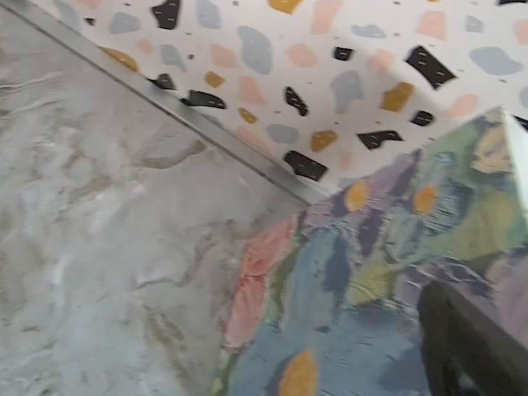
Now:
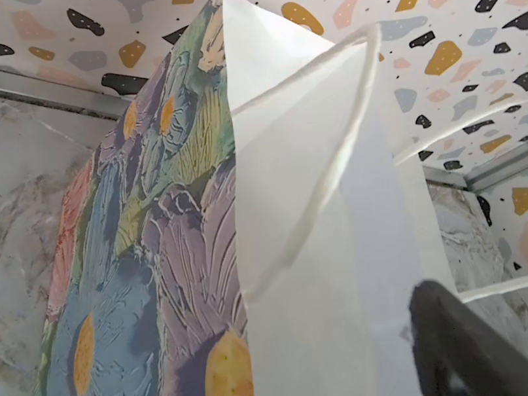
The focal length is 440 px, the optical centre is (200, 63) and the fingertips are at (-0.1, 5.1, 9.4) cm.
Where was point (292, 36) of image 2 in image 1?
out of view
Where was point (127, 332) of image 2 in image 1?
[375, 369]
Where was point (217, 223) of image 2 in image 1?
[514, 295]
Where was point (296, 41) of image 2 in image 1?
out of view
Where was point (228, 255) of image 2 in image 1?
out of view
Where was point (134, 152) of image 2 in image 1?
[369, 223]
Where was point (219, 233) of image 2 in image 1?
[519, 303]
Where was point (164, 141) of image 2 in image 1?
[423, 220]
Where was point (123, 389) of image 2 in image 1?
out of view
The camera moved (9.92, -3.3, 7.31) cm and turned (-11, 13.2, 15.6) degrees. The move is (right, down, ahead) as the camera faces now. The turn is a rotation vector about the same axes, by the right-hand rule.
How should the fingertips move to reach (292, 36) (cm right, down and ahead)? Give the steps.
In image 1: out of view, so can't triangulate
Estimated depth ≈ 25.1 cm
Right of the camera = (x - centre x) · depth / focal length = (292 - 200) · 25.1 / 440 = 5.2 cm
Down from the camera = (y - centre y) · depth / focal length = (36 - 63) · 25.1 / 440 = -1.5 cm
Offset = (right, down, depth) - fingertips = (5.2, -1.5, 25.1) - (-0.1, 5.1, 9.4) = (5.3, -6.6, 15.7) cm
Is that point where the fingertips would close? no
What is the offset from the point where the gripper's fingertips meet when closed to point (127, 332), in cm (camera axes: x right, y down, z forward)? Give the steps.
In image 1: (375, 369)
Lens distortion: small
Without the rotation = (375, 369) rotated by (11, -13.2, -15.6) degrees = (308, 207)
Shift in x = 308 - 127 = 181 px
Pixels from centre = 308 - 200 = 108 px
Depth = (focal length · move right - pixels from centre · move ahead) / shift = (440 · 9.92 - 108 · 7.31) / 181 = (4364.8 - 789.48) / 181 = 3575.32 / 181 = 19.8 cm
Right of the camera ≈ -3.2 cm
Down from the camera ≈ 11.3 cm
Offset = (right, down, depth) - fingertips = (-3.2, 11.3, 19.8) - (-0.1, 5.1, 9.4) = (-3.1, 6.2, 10.4) cm
Is that point where the fingertips would close? no
